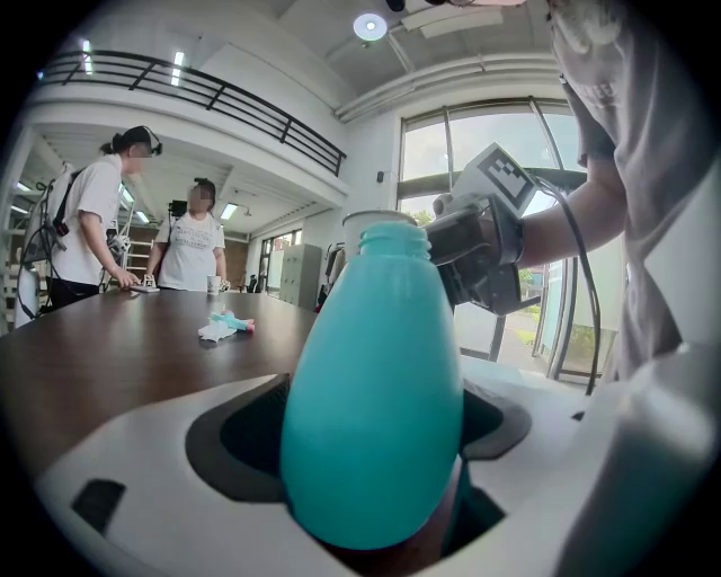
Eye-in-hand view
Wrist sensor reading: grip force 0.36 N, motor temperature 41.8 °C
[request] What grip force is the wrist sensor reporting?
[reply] The wrist sensor reports a grip force of 0.36 N.
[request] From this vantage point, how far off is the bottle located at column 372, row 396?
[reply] Approximately 0.06 m.
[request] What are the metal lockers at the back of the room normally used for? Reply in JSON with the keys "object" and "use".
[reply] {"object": "lockers", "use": "storing belongings"}
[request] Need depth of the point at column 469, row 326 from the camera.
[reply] Approximately 1.98 m.
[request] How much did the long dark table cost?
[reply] The photo can't show what the table cost, so I can't tell.
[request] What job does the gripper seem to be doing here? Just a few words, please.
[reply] Gripping a teal bottle
